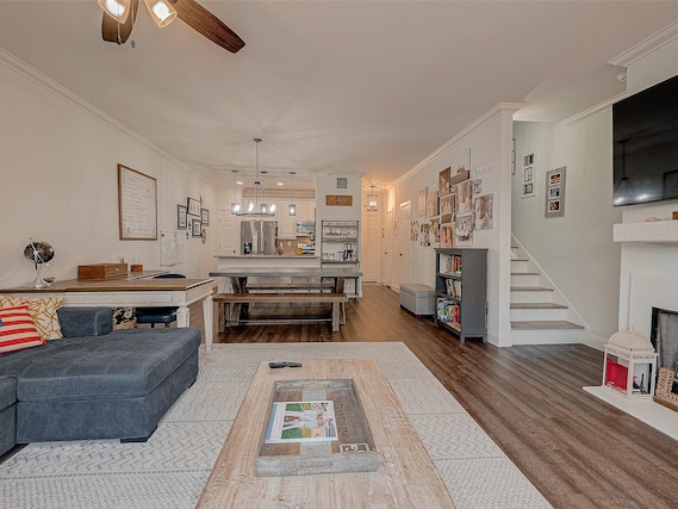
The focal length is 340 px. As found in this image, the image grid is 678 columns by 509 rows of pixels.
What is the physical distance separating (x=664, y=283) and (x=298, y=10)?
3.28 meters

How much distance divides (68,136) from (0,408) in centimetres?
289

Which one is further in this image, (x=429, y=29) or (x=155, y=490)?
(x=429, y=29)

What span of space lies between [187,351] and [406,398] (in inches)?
67.3

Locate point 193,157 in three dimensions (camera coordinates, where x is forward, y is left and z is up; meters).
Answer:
(6.16, 2.67, 1.77)

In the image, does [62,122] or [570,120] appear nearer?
[62,122]

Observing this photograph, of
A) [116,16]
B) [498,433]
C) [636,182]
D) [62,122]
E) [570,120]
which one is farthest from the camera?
[570,120]

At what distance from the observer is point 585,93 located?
11.9 feet

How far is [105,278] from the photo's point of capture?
344 centimetres

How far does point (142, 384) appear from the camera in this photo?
6.31 ft

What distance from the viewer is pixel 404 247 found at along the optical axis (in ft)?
26.1

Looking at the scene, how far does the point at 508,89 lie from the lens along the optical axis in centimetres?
348

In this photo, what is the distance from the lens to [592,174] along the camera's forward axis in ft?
13.1

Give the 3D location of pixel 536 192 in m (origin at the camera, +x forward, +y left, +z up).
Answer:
(4.95, -2.86, 0.90)

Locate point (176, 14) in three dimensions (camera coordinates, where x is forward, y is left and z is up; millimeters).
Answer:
(1733, 838, 1236)

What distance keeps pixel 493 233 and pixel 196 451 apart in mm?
3748

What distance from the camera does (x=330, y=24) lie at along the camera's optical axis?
7.80 feet

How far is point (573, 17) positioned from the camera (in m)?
2.34

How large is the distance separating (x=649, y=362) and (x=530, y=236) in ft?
9.19

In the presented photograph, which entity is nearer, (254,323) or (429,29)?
(429,29)

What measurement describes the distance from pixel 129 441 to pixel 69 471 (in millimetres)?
299

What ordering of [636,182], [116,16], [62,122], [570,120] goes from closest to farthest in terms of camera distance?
[116,16], [636,182], [62,122], [570,120]

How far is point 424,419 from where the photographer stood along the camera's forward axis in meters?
2.29
